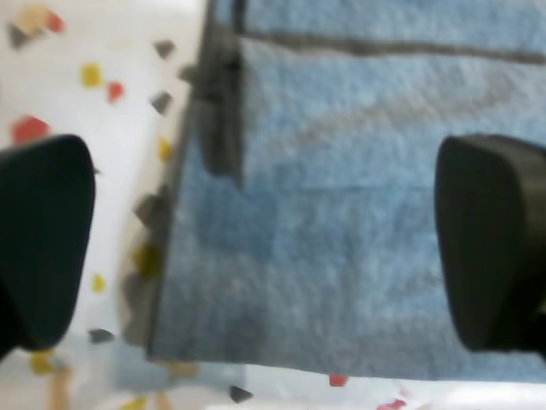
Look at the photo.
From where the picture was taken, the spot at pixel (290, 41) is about 185 millimetres away.
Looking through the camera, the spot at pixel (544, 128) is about 212 millimetres away.
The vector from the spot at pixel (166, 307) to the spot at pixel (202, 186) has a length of 49 millimetres.
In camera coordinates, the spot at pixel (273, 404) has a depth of 214 millimetres.
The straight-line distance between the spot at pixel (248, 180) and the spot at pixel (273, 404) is 99 millimetres.
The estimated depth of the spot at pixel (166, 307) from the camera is 196 millimetres.
